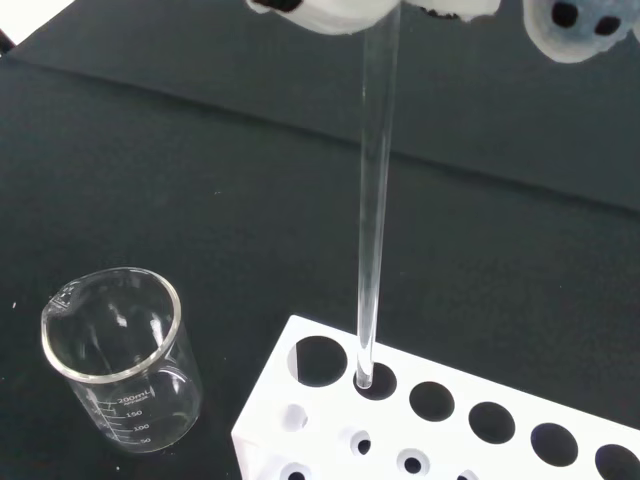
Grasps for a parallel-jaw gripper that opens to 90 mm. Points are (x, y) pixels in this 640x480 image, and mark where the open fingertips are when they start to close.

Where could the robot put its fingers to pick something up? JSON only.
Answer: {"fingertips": [[42, 390], [203, 312]]}

